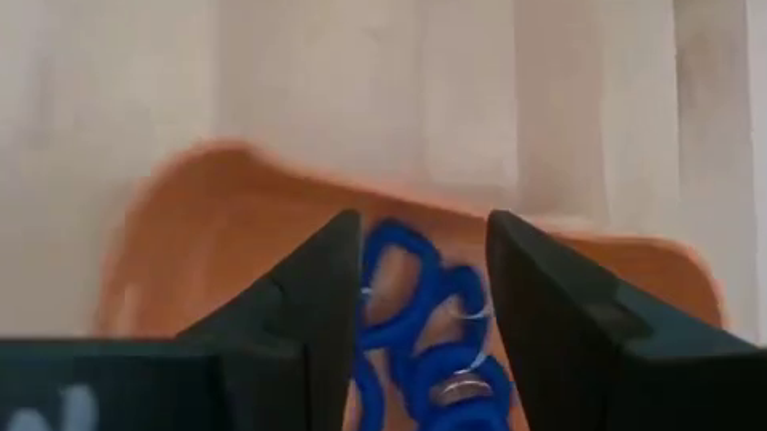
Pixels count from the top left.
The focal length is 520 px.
Forward distance along the gripper's axis, fingertips to the bright blue spring keychain, in inches? No need to be exact.
About 3 in along the axis.

How much up or down, in gripper terms, separates the jaws' aim from the bright blue spring keychain, in inches? No need to be exact.
Nudge it 5 in down.

In which lateral direction, left or right, does the bright blue spring keychain sit relative to the gripper?
Should be right.

